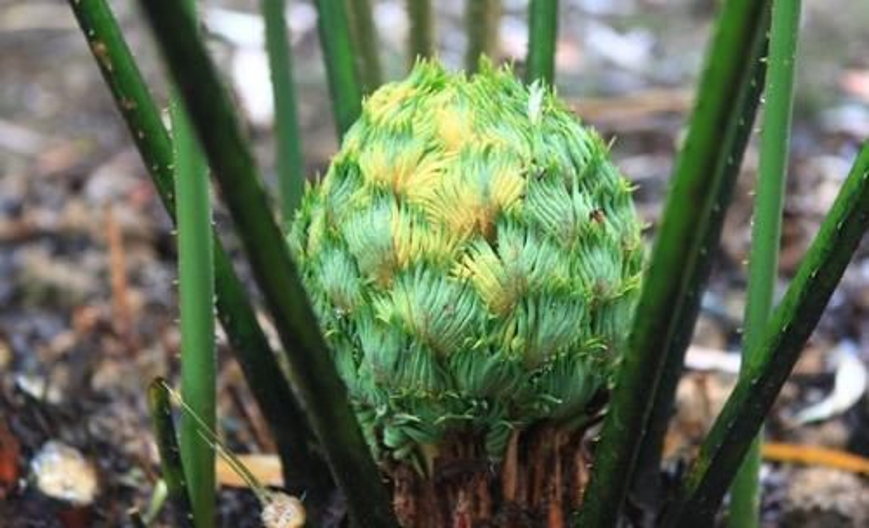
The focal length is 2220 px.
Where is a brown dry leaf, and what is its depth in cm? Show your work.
Pixel: (256, 468)
Endpoints: (218, 473), (280, 469)
Size in the image = √((280 − 218)² + (473 − 469)²) = 62 px
Physical size ≈ 3.2 cm
Depth = focal length × physical size ÷ size in the image = 2220 × 3.2 ÷ 62 = 114.6 cm
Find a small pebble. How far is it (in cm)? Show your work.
Pixel: (65, 475)
Endpoints: (37, 454), (94, 497)
Size in the image = √((94 − 37)² + (497 − 454)²) = 71 px
Physical size ≈ 3.6 cm
Depth = focal length × physical size ÷ size in the image = 2220 × 3.6 ÷ 71 = 112.6 cm
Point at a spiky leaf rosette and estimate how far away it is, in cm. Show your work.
Pixel: (468, 261)
Endpoints: (471, 77), (489, 452)
Size in the image = √((489 − 471)² + (452 − 77)²) = 375 px
Physical size ≈ 15.5 cm
Depth = focal length × physical size ÷ size in the image = 2220 × 15.5 ÷ 375 = 91.8 cm
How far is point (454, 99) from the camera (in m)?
0.928
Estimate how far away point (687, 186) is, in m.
0.794
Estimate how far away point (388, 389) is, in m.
0.921
